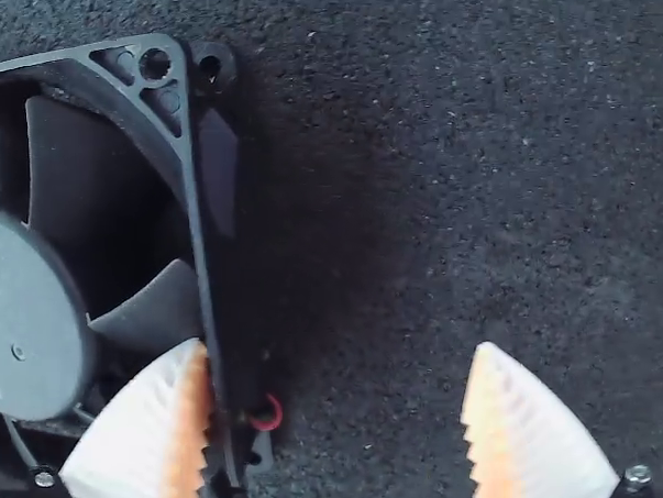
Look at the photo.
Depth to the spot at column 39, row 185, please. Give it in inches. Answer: 3.5 inches
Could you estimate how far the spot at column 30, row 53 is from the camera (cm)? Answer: 11.0 centimetres
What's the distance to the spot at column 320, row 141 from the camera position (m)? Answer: 0.109 metres
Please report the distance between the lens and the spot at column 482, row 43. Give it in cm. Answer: 10.0 centimetres
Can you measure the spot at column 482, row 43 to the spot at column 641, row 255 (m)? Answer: 0.052 metres
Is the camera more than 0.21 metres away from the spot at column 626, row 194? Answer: no
